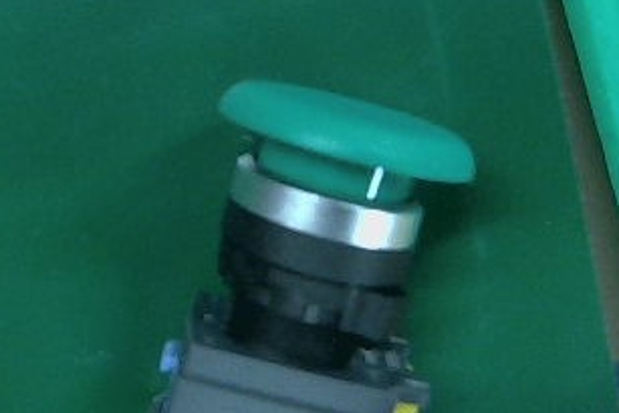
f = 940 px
<question>I'm curious how long the green button near <343, 148> is. Measure in centimetres. Number only.</question>
<answer>3.6</answer>
<question>What's the depth to the green button near <343, 148>? Measure in centimetres. Number only.</question>
<answer>12.7</answer>
